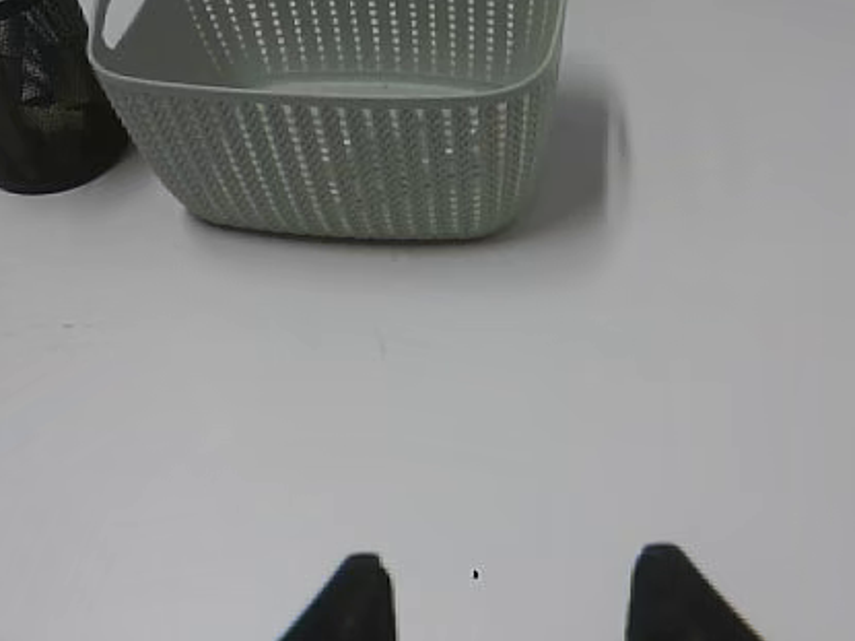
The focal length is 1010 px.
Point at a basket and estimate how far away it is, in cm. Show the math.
Position in the image: (345, 110)
Edges: (114, 104), (553, 104)
Size in the image = 553 - 114 = 439 px
Actual size ≈ 18.2 cm
Distance from the camera = focal length * actual size / size in the image = 1010 * 18.2 / 439 = 41.9 cm
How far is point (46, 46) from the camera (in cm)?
45.8
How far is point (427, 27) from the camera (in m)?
0.521
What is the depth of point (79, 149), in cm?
49.6
